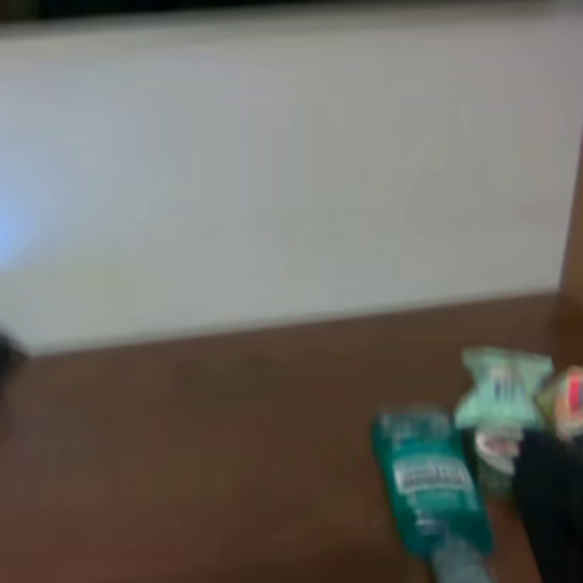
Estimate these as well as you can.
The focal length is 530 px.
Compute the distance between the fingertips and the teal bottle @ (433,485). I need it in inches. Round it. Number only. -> 14
